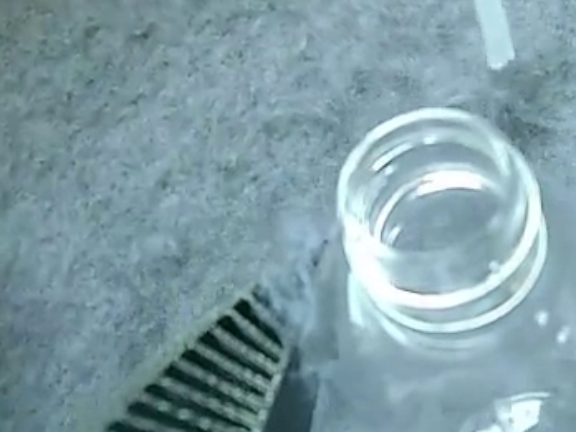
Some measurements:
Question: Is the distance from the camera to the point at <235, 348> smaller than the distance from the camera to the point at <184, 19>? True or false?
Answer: True.

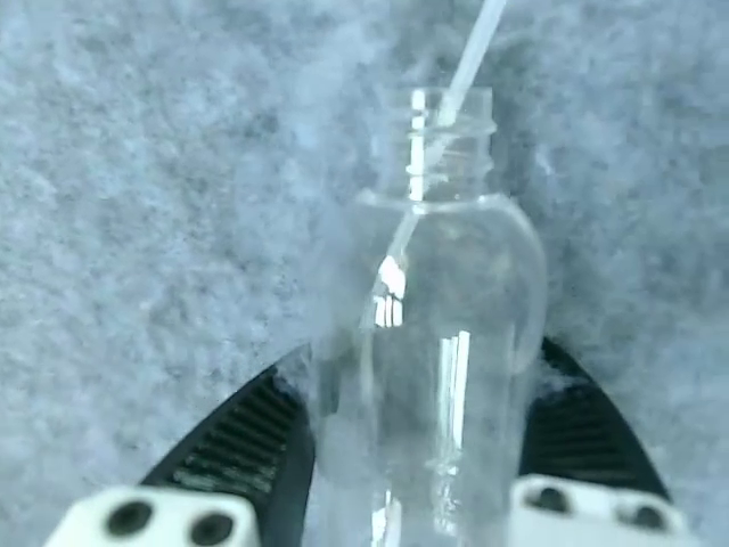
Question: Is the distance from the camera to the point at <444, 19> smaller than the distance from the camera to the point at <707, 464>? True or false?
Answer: True.

